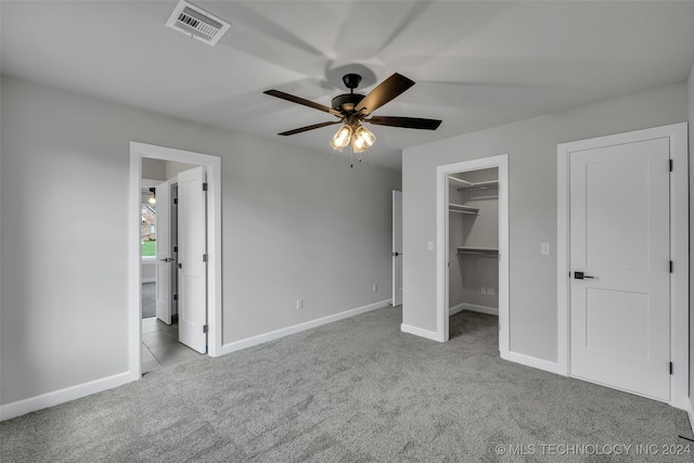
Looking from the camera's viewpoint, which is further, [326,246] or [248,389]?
[326,246]

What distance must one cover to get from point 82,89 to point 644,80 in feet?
14.2

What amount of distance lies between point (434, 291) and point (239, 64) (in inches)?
125

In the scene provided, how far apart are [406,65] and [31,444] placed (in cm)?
347

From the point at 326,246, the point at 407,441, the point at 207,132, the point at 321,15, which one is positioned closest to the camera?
the point at 321,15

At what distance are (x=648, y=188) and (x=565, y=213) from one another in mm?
586

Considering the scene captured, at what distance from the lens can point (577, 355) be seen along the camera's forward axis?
2906mm

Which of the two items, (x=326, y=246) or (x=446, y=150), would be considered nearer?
(x=446, y=150)

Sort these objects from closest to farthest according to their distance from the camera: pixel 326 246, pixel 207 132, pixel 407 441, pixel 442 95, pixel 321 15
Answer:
pixel 321 15
pixel 407 441
pixel 442 95
pixel 207 132
pixel 326 246

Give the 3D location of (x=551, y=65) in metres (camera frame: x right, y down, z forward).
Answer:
(1.39, -1.13, 2.17)

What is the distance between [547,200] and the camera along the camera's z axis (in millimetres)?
3076

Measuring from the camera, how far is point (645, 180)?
8.41 feet

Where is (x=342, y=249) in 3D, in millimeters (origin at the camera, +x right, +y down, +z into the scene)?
(-74, 281, 4855)

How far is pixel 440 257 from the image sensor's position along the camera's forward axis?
153 inches

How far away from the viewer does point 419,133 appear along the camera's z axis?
3635 millimetres

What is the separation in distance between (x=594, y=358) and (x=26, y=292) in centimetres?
466

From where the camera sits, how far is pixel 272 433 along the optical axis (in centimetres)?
214

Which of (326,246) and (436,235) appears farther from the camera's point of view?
(326,246)

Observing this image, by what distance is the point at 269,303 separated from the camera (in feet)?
12.9

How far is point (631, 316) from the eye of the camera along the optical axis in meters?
2.64

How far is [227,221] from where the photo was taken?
356cm

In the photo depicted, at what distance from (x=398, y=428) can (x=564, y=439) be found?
41.8 inches

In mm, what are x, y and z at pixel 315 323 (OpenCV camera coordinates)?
(-443, 1278, 4418)
